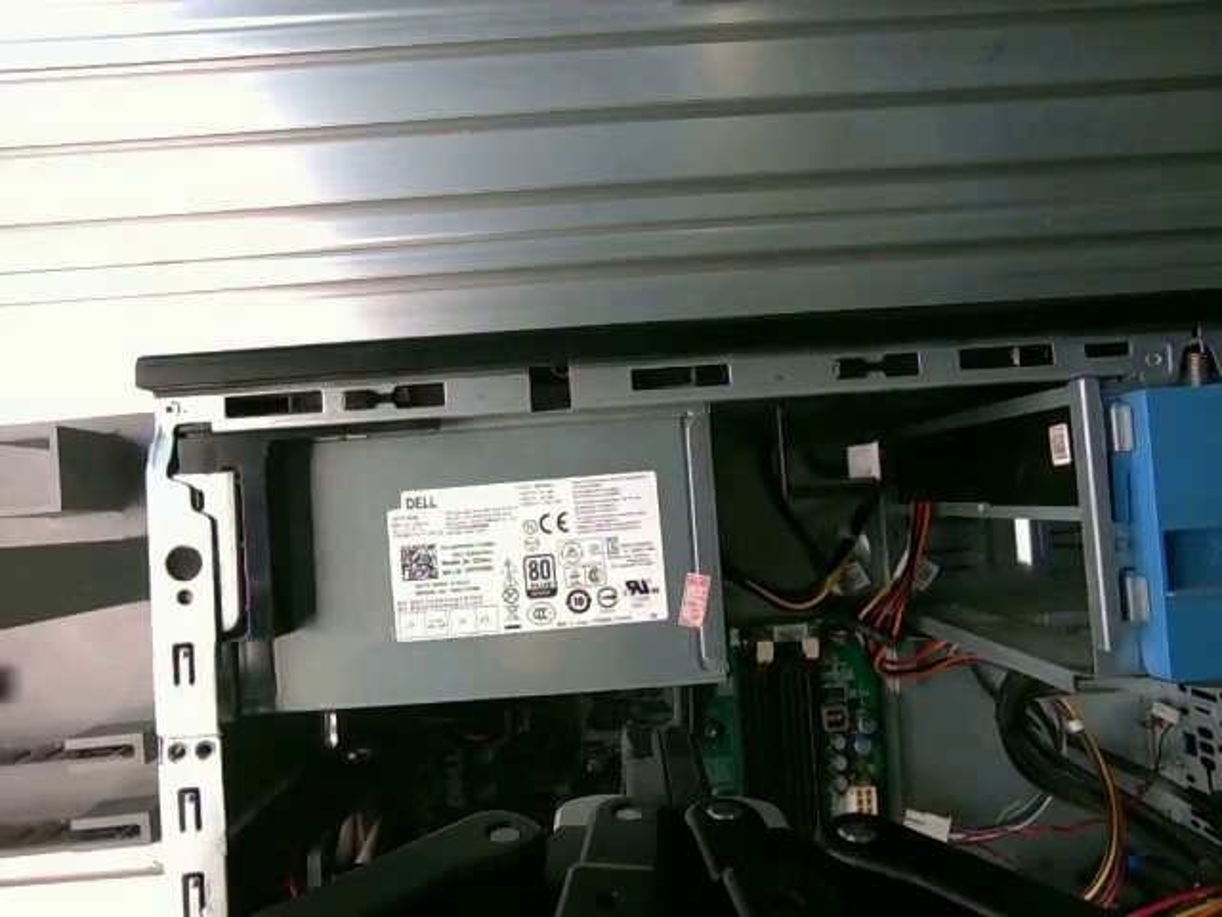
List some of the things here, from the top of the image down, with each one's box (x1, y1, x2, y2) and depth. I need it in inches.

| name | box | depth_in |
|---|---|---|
| grey power supply unit | [275, 409, 727, 711] | 8.4 |
| black cable bundle | [758, 445, 834, 579] | 14.5 |
| green circuit board | [821, 638, 886, 816] | 13.7 |
| black cable bundle | [995, 672, 1222, 881] | 12.5 |
| green circuit board | [699, 680, 743, 795] | 13.8 |
| yellow and red wire | [1054, 697, 1125, 907] | 11.8 |

